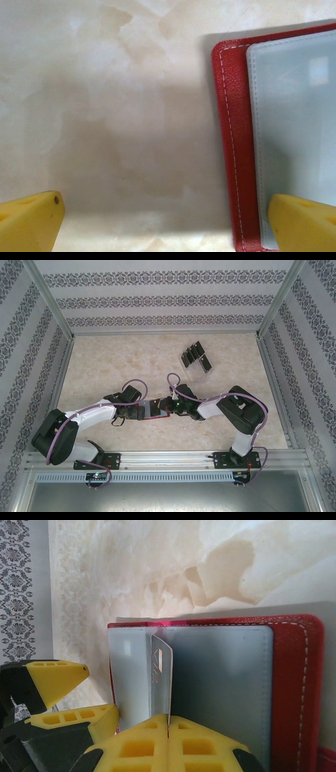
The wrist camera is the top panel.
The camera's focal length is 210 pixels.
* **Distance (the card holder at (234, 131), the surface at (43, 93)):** 0.087 m
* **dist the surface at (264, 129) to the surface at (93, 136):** 0.077 m
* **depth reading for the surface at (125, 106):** 0.094 m
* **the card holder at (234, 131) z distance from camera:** 0.092 m
